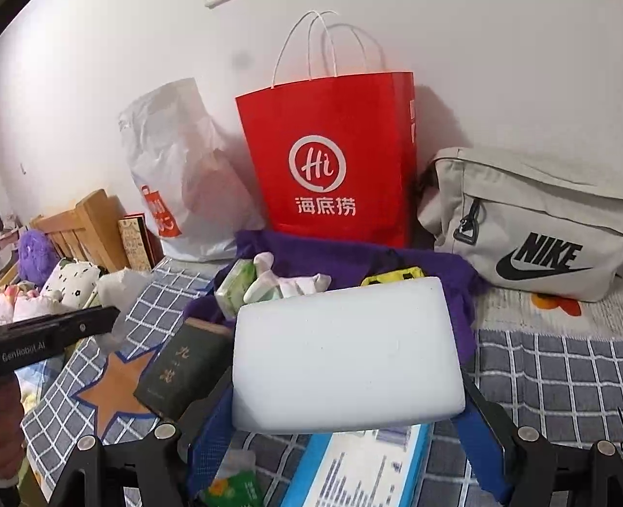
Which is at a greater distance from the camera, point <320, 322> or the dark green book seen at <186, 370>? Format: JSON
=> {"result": "dark green book seen at <186, 370>"}
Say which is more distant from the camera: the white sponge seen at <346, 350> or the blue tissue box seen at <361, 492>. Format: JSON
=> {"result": "blue tissue box"}
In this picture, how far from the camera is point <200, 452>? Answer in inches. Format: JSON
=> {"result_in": 2.6}
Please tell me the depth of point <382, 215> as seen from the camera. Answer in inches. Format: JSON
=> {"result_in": 16.1}
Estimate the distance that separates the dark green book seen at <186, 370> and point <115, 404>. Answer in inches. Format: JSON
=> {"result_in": 7.0}
